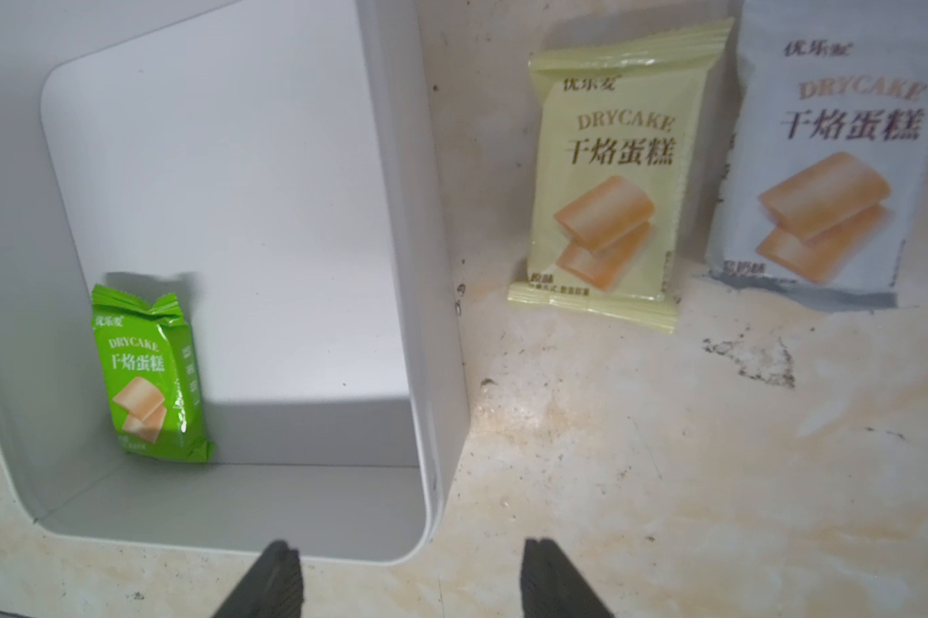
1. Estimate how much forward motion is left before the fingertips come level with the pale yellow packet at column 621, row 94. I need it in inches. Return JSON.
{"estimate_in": 3.2}
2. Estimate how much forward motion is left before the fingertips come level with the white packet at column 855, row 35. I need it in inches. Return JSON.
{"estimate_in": 2.9}
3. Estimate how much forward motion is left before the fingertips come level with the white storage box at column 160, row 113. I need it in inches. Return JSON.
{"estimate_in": 5.4}
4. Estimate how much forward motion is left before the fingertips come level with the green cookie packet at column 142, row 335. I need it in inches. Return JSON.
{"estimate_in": 4.1}
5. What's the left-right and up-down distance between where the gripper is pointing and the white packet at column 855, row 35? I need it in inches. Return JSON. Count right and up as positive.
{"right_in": 4.5, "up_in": 3.5}
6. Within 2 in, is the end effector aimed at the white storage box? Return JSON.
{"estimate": false}
